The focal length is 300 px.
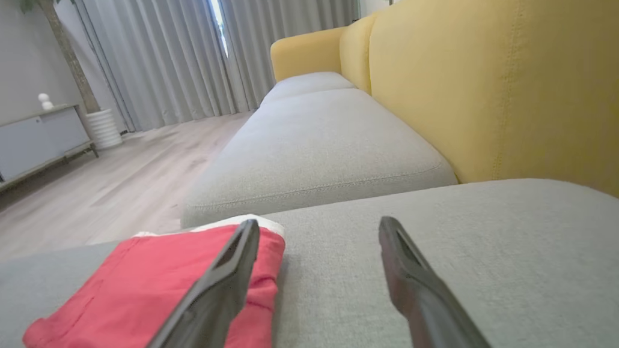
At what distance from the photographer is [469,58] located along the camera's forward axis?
1.690ft

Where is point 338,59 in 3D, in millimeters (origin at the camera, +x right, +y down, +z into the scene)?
(238, -946, 2563)

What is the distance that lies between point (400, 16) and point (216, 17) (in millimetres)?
2860

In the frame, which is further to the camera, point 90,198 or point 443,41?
point 90,198

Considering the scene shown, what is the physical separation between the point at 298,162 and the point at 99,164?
8.119 ft

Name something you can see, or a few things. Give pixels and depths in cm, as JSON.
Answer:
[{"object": "low sideboard", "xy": [19, 144], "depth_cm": 197.0}, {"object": "small white ornament", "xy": [43, 101], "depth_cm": 244.4}, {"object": "white ribbed pot", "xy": [104, 129], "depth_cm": 285.6}]

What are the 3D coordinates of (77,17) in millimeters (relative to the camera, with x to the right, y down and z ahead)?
(-2351, -1590, 3108)

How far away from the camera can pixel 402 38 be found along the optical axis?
882 millimetres

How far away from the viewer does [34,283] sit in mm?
329

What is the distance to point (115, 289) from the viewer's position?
8.35 inches

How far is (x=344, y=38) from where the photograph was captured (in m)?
2.202

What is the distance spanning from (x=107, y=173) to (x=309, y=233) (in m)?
2.321

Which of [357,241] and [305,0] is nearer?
[357,241]

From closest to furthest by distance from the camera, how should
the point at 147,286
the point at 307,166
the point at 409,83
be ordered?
the point at 147,286 < the point at 307,166 < the point at 409,83

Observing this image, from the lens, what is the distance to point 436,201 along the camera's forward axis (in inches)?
14.88

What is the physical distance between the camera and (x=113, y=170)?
2.182 metres

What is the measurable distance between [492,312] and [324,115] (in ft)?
2.660

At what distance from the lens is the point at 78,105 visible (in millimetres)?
2550
